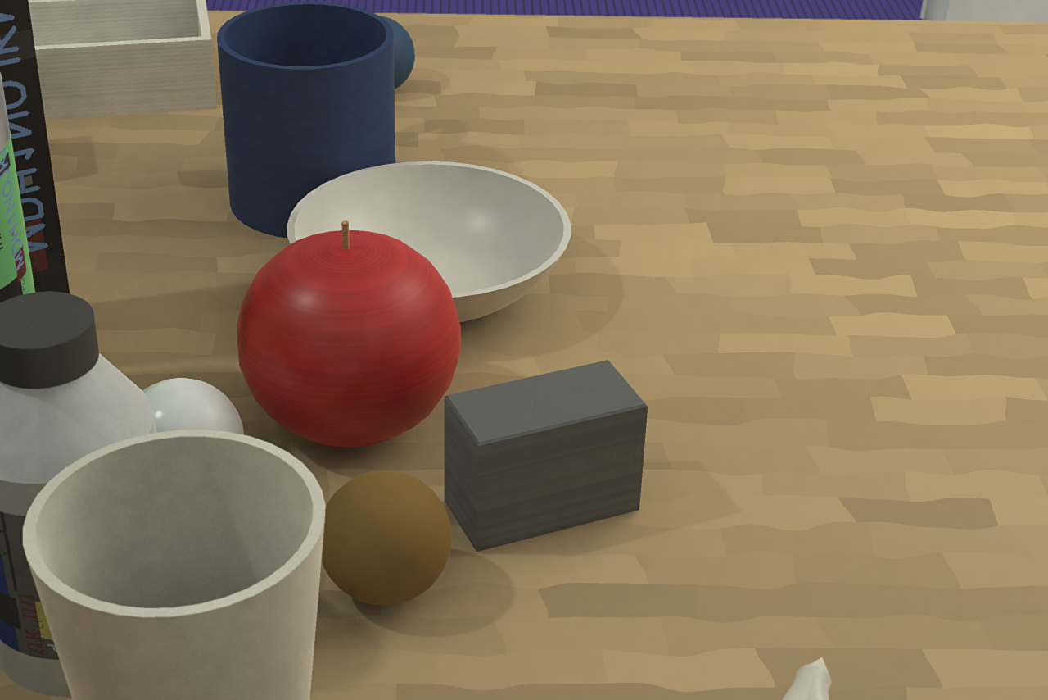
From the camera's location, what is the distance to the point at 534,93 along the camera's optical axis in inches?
34.40

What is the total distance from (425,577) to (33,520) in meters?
0.15

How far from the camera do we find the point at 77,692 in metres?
0.41

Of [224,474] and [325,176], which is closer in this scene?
[224,474]

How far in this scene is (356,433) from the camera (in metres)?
0.58

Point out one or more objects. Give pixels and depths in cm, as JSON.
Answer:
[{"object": "mug", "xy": [302, 106], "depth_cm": 70.1}, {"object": "ball", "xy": [385, 538], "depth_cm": 51.0}]

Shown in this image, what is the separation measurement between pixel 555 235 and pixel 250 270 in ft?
0.43

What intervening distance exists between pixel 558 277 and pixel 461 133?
147 mm

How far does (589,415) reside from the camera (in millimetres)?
549

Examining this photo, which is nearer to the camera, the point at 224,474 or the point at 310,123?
the point at 224,474

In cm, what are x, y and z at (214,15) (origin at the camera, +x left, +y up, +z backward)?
(17.7, 19.1, -95.1)

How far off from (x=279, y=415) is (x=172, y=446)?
148 millimetres

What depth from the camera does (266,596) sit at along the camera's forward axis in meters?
0.39

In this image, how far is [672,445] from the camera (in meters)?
0.61

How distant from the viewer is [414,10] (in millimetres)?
3441

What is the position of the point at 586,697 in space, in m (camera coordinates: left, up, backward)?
(-0.019, -0.105, -0.504)

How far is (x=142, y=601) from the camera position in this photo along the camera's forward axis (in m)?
0.45

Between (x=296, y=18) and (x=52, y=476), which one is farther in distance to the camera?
(x=296, y=18)
